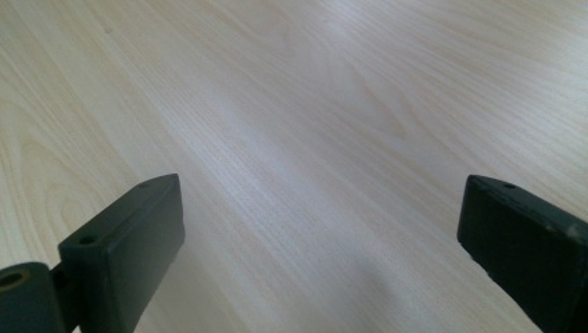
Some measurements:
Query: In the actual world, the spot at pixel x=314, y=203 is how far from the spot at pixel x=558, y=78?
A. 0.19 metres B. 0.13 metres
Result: A
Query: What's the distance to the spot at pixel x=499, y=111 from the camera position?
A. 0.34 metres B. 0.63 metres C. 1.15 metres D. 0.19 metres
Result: D
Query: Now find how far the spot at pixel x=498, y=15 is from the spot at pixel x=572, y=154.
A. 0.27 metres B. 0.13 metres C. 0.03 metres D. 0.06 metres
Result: B
